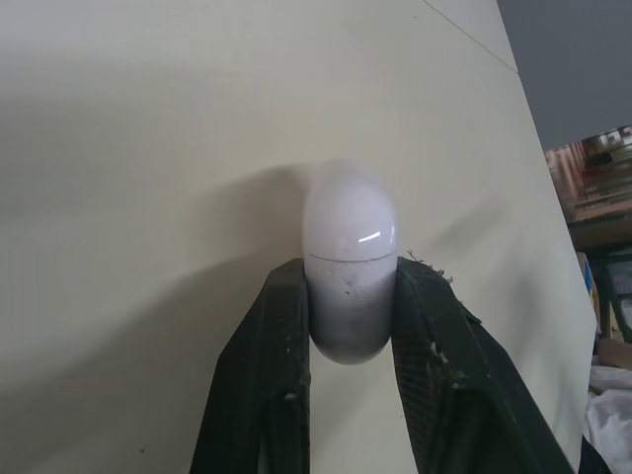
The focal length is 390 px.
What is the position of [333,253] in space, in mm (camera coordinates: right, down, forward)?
(3, 3, 78)

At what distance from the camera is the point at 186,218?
0.311 feet

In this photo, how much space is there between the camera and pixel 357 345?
83 millimetres

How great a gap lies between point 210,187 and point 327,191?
3.7 cm

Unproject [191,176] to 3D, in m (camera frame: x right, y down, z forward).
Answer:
(-0.032, -0.016, 0.098)

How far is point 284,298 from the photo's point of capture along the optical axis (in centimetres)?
7.2

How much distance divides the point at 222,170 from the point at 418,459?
0.083m

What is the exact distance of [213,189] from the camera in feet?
0.335

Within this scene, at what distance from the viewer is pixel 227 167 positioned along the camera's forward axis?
107 mm

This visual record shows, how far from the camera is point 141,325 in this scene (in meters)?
0.082

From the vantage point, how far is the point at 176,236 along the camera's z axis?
92mm

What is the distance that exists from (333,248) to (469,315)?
0.093 ft

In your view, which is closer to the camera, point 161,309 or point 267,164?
point 161,309

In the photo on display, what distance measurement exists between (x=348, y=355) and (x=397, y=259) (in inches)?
0.93

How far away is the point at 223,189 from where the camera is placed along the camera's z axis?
0.342 feet

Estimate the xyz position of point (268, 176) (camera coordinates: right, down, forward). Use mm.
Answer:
(-15, -19, 117)

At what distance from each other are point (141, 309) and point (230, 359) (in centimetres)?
3.0

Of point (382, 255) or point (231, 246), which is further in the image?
point (231, 246)

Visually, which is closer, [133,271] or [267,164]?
[133,271]

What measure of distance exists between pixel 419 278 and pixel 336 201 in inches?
0.90

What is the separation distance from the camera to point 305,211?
82 mm
